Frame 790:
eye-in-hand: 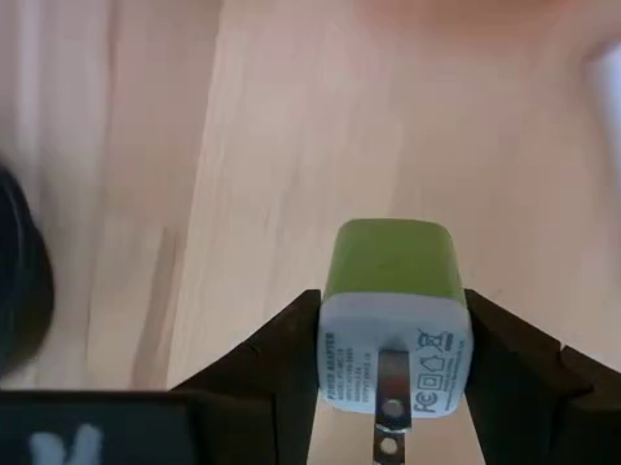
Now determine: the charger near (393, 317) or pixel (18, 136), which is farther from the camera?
Pixel (18, 136).
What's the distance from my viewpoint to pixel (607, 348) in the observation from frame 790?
Approx. 7.5 inches.
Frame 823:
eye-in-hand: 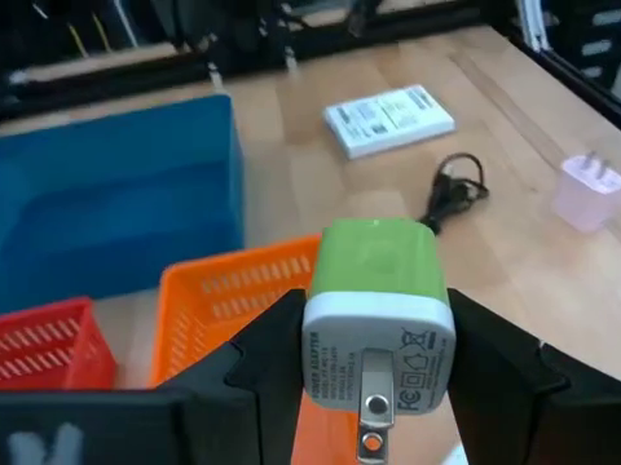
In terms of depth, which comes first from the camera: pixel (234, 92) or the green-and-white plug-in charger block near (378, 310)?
The green-and-white plug-in charger block near (378, 310).
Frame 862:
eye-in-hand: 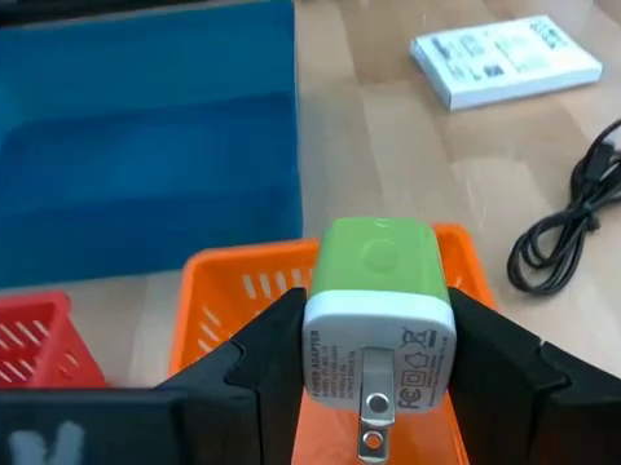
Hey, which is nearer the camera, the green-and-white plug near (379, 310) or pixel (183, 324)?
The green-and-white plug near (379, 310).
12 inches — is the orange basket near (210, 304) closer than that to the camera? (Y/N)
Y.
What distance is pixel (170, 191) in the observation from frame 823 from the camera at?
Approx. 17.2 inches.
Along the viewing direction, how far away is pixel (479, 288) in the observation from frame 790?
Approx. 7.6 inches.
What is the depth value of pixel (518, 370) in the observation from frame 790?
Approx. 2.6 inches.
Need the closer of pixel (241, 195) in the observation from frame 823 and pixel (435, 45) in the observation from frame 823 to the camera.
Pixel (241, 195) in the observation from frame 823.
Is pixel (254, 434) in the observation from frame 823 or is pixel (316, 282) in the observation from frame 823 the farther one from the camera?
Pixel (316, 282) in the observation from frame 823.
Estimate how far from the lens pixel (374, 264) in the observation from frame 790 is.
Approx. 3.7 inches.
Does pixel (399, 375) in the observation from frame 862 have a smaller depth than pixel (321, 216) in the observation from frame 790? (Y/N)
Y.
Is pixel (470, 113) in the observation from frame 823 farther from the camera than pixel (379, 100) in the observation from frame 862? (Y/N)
Y.
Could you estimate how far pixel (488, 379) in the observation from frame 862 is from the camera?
Approx. 2.9 inches.
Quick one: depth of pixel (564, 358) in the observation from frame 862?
Approx. 2.6 inches.
